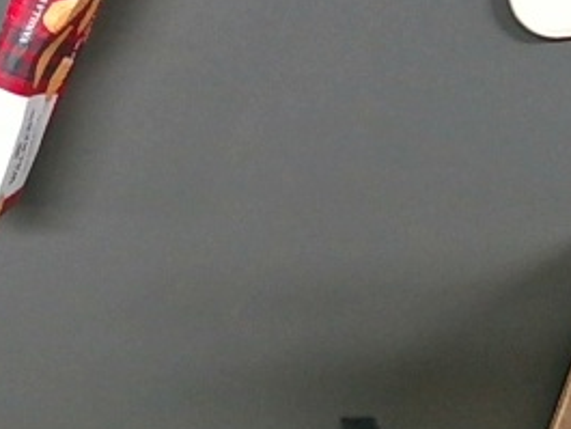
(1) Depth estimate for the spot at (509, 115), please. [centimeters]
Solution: About 64 centimeters.
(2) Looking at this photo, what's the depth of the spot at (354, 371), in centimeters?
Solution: About 65 centimeters.
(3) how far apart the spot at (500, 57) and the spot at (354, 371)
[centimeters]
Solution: About 26 centimeters.
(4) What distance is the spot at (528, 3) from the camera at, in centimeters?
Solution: About 62 centimeters.
